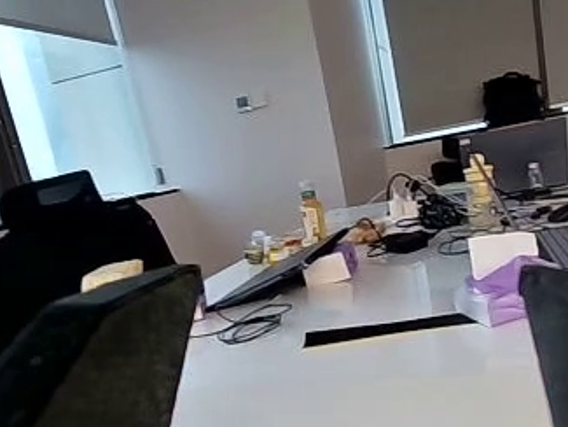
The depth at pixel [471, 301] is 69.3 centimetres.
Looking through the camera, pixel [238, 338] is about 85.0 centimetres away.
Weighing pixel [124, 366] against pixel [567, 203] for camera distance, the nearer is pixel [124, 366].
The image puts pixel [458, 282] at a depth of 87.0 centimetres.
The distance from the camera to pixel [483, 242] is 69.0 centimetres.
